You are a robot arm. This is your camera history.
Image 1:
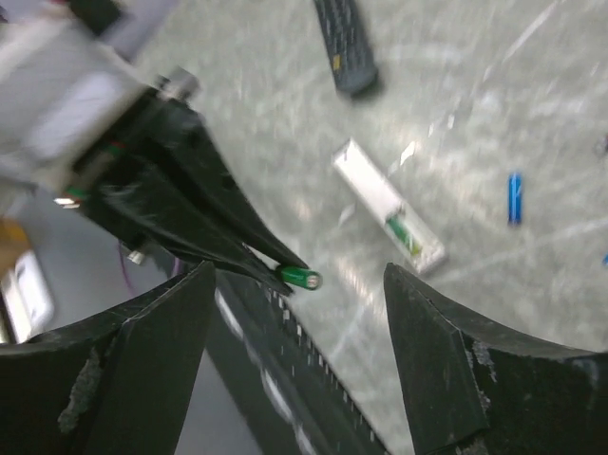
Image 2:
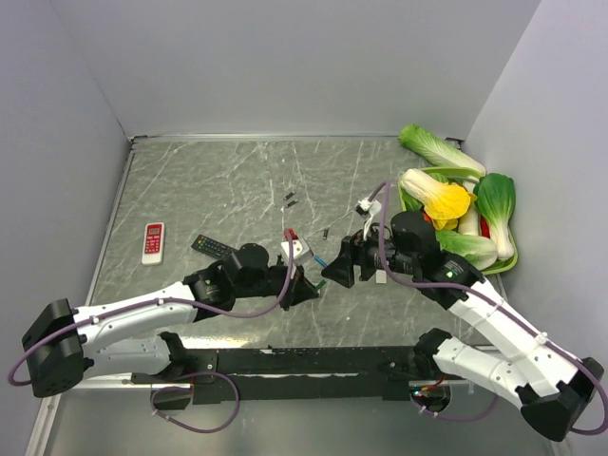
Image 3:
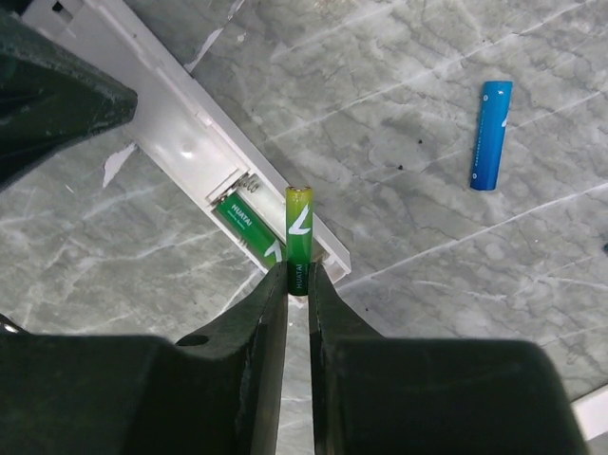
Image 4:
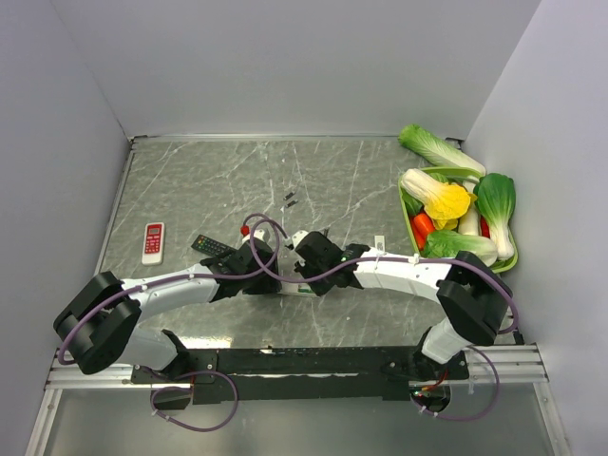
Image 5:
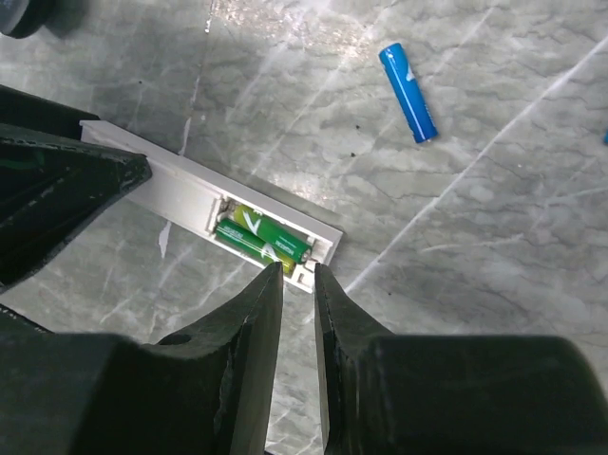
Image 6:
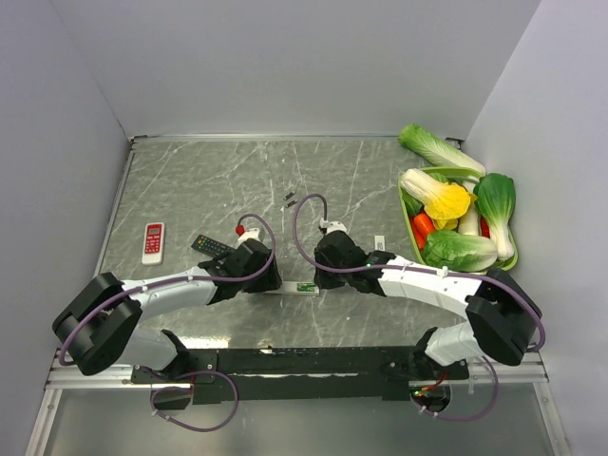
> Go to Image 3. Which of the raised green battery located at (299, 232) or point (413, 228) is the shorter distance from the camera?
The raised green battery located at (299, 232).
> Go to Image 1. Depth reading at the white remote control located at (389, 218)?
Around 14.0 in.
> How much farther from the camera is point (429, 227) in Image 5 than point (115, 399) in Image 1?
4.0 in.
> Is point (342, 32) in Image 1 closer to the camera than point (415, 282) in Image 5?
Nope.
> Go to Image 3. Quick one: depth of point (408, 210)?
Around 6.6 in.
